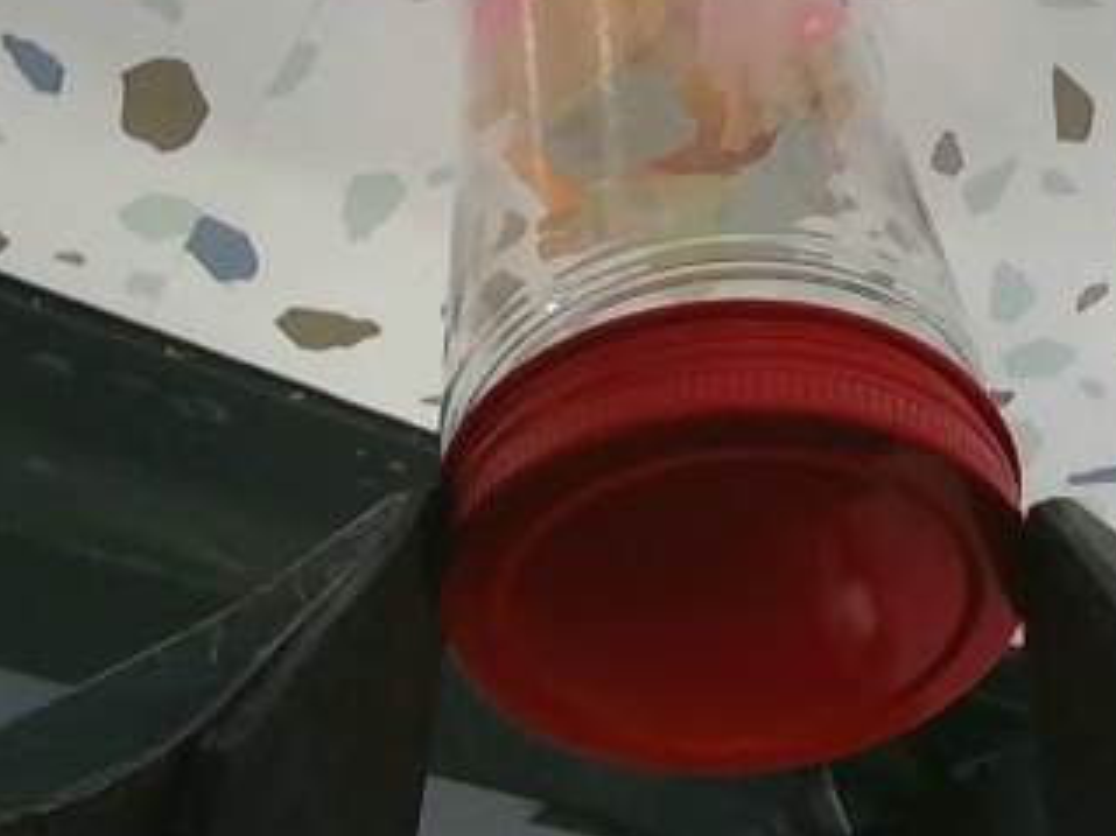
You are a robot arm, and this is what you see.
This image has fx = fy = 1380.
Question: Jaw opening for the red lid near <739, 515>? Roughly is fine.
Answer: Roughly 5 centimeters

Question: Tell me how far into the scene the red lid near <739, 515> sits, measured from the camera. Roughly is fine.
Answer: Roughly 14 centimeters

